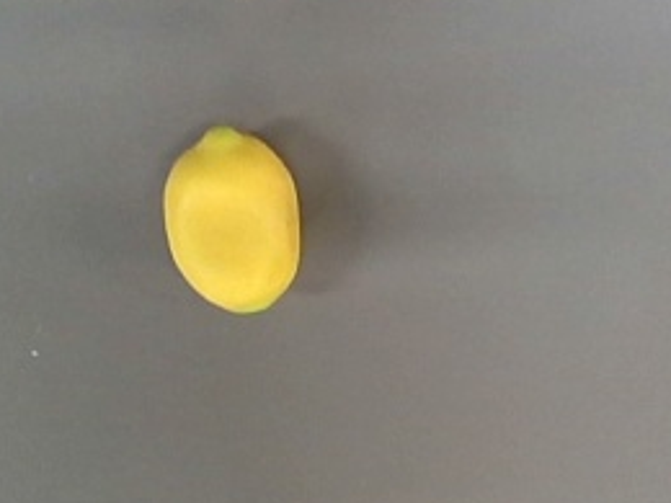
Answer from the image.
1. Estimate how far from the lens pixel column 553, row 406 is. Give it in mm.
534
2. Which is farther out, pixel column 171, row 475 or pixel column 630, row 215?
pixel column 171, row 475
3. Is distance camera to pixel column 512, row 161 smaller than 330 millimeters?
no
